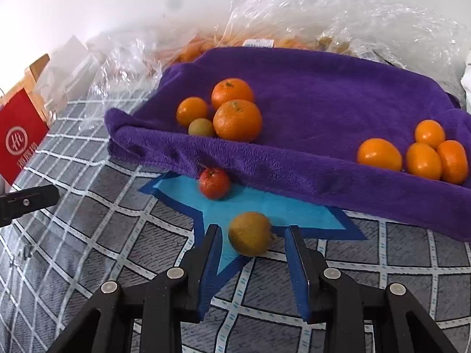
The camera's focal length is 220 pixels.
Prompt: How far off is the round yellow-brown fruit at pixel (251, 233) from whoever took this picture? Report lengths in centimeters.
Response: approx. 12 cm

